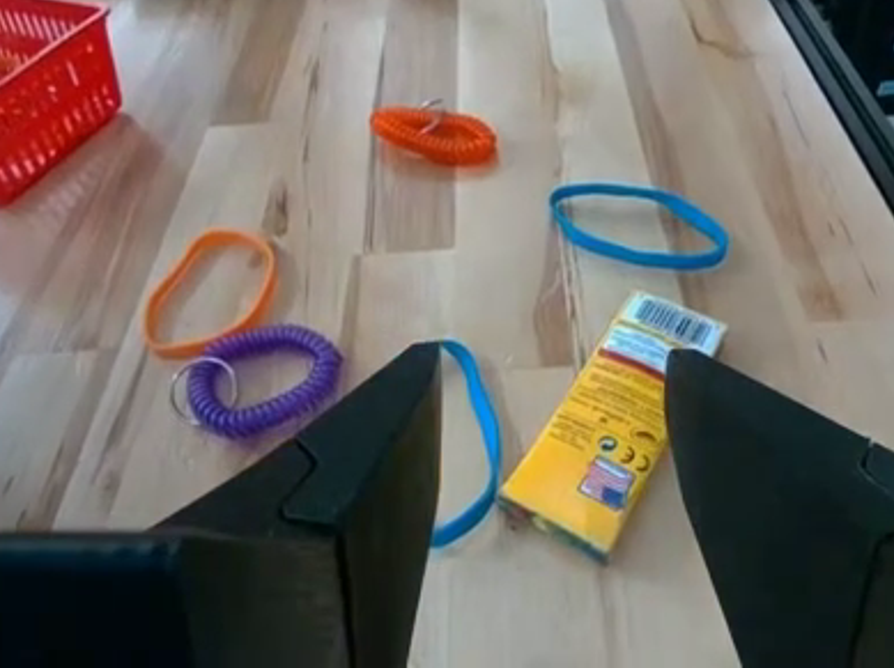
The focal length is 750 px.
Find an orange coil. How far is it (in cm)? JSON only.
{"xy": [447, 136], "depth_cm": 35.6}
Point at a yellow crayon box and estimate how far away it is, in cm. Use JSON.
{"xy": [575, 485], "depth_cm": 22.2}
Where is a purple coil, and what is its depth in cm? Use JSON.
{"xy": [242, 423], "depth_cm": 25.3}
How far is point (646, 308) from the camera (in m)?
0.27
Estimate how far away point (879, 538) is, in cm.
5.8
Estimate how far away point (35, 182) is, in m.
0.37
